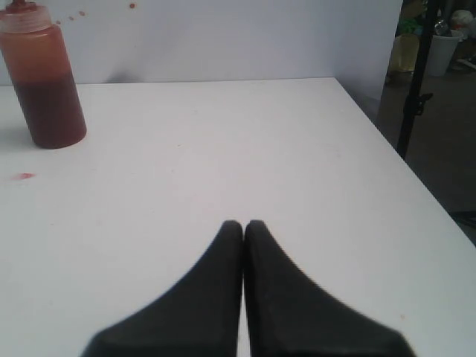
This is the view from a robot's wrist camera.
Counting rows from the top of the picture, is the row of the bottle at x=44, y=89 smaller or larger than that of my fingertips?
The row number is smaller for the bottle at x=44, y=89.
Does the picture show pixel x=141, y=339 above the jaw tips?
No.
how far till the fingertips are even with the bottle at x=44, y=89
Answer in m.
About 0.364 m.
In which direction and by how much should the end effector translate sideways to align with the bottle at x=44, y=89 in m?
0.236 m to the left, roughly.
